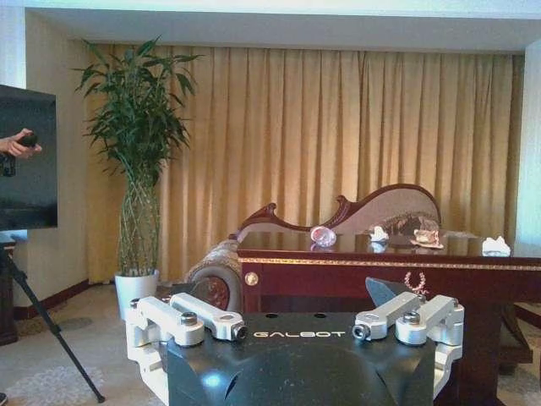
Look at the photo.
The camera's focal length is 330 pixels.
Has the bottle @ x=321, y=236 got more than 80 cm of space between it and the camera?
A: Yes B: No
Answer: A: Yes
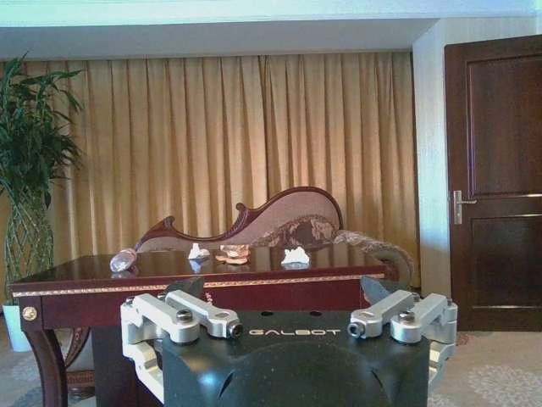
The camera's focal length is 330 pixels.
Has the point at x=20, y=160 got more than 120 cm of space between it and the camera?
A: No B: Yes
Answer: B: Yes
